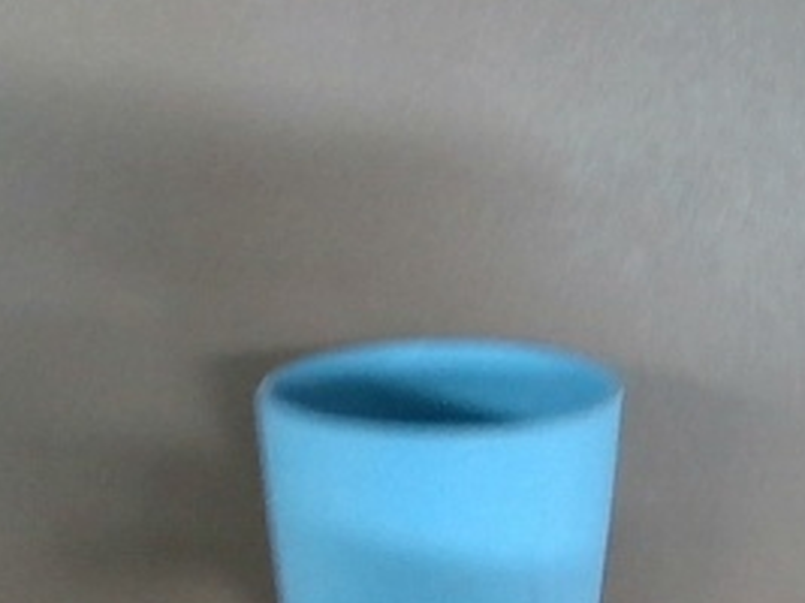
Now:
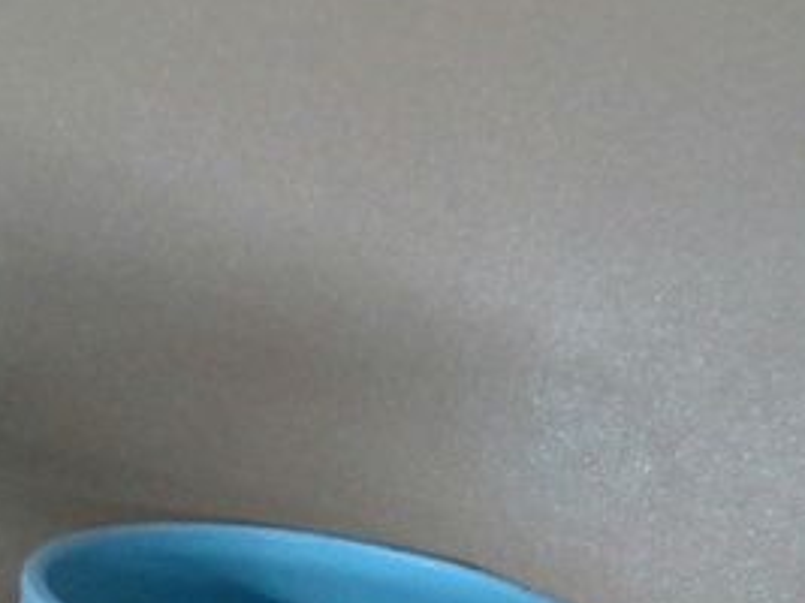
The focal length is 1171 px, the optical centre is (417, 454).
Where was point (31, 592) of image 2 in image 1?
[262, 404]
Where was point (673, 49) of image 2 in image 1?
out of view
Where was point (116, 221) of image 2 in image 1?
[258, 146]
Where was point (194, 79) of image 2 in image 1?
[292, 38]
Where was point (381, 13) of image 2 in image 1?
out of view
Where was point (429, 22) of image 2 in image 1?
out of view
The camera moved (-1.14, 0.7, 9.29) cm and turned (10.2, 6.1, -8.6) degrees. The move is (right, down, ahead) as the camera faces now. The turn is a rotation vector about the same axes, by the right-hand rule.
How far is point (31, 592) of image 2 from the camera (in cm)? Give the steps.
Match in image 1: (262, 404)
Lens distortion: small
Corrected for the turn = (262, 404) rotated by (-10.2, -6.1, 8.6) degrees = (125, 581)
Parallax in x = 125 - 31 = 94 px
Pixels from centre = 125 - 417 = -292 px
Depth = (focal length * move right - pixels from centre * move ahead) / parallax = (1171 * (-1.14) - (-292) * 9.29) / 94 = (-1334.94 - (-2712.68)) / 94 = 1377.74 / 94 = 14.7 cm
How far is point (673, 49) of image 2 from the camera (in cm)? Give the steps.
Match in image 1: out of view, so can't triangulate
Estimated depth: about 18.7 cm
